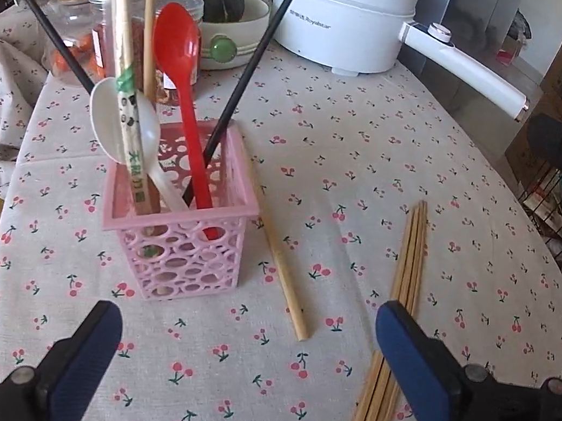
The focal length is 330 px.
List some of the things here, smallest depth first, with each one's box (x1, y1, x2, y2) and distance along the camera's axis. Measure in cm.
- white spoon: [90, 78, 188, 212]; 15.7 cm
- red spoon: [153, 3, 213, 209]; 16.8 cm
- pink plastic basket: [103, 123, 259, 299]; 18.7 cm
- wooden chopstick: [244, 143, 309, 342]; 24.3 cm

